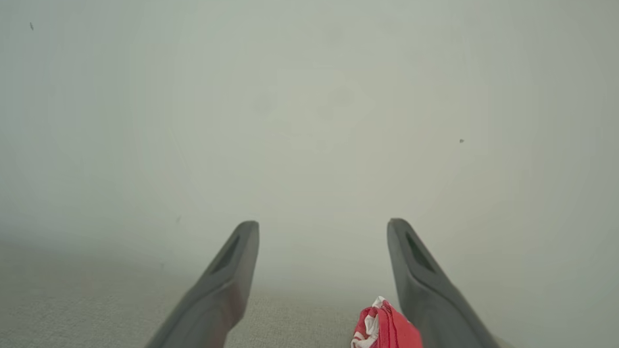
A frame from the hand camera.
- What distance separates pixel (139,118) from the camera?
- ~47.2 cm.
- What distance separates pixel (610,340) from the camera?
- ~48.6 cm.
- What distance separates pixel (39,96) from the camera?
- ~47.6 cm.
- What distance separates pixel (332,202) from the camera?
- ~47.9 cm.
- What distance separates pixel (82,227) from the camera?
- ~52.9 cm.
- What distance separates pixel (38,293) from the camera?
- ~32.9 cm.
